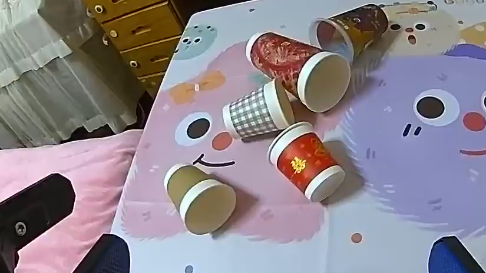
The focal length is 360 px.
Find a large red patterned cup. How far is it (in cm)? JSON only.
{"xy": [314, 74], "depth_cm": 59.5}
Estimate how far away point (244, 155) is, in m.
0.63
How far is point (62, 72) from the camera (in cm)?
180.0
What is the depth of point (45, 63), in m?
1.76
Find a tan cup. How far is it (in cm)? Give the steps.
Location: (203, 202)
Opposite edges: (164, 181), (226, 219)
Span in the image = √((226 - 164)² + (219 - 181)²) = 73 px
Real span ≈ 11.6 cm
Depth = focal length × real span / span in the image = 360 × 11.6 / 73 = 57.2 cm
